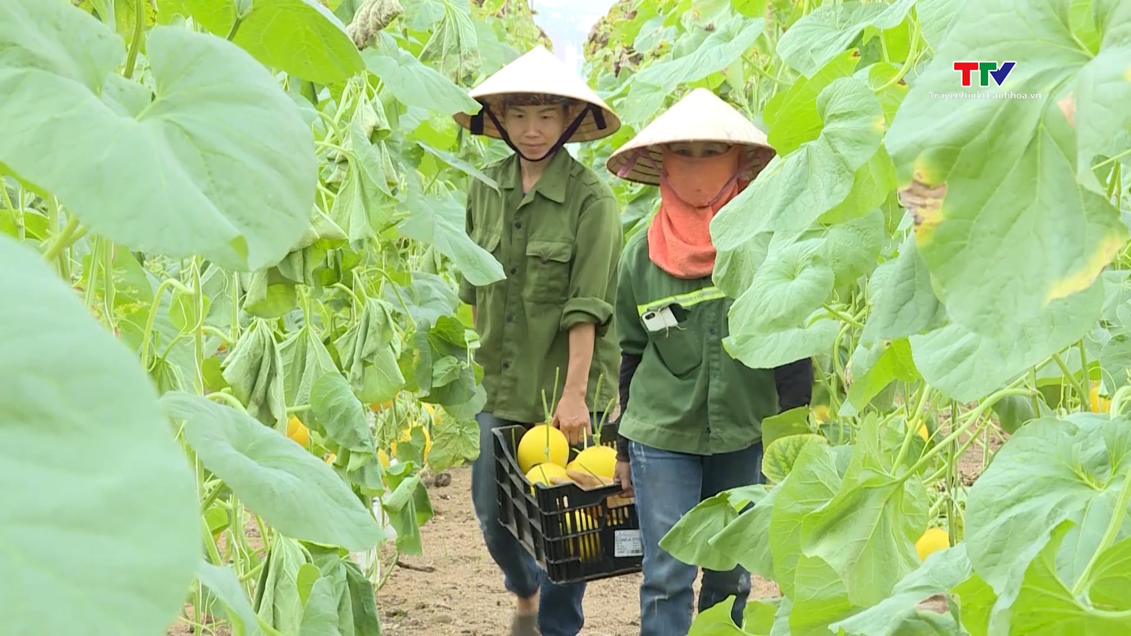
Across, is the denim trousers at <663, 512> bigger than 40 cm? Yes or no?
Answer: no
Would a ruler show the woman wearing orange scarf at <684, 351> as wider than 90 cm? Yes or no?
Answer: no
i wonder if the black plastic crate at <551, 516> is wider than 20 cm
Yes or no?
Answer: yes
